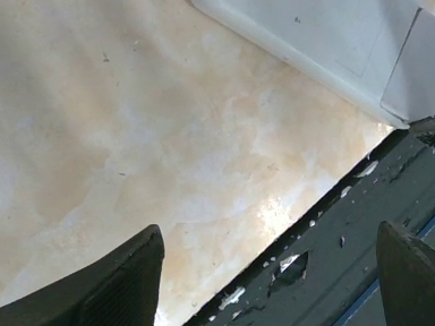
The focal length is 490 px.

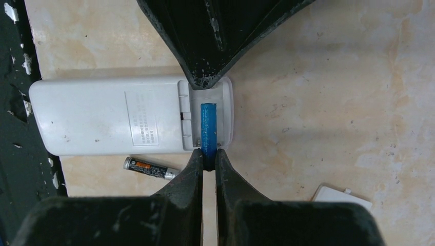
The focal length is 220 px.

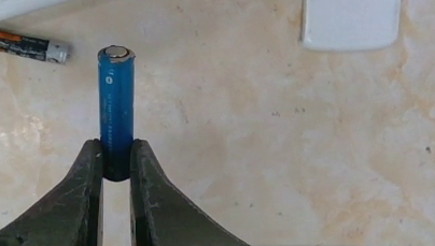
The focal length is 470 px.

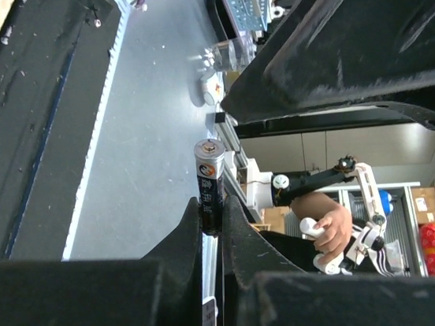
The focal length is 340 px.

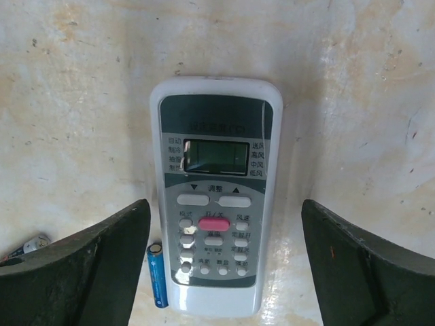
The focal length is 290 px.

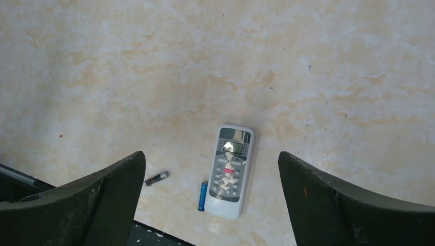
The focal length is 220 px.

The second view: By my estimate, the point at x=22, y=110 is 162 millimeters from the camera.
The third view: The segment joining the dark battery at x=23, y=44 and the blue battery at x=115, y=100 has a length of 93 millimeters.
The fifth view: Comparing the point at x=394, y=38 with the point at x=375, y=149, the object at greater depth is the point at x=375, y=149.
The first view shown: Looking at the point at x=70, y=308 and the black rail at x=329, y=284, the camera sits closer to the point at x=70, y=308.
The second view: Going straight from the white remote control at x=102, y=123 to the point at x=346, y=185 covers 193 millimeters.
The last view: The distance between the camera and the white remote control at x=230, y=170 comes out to 316 millimeters.
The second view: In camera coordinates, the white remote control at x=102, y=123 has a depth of 147 millimeters.
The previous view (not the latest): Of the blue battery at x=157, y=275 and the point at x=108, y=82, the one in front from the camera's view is the point at x=108, y=82.
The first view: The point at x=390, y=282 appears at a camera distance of 129 millimeters.
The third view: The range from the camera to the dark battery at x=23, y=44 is 196 millimeters.
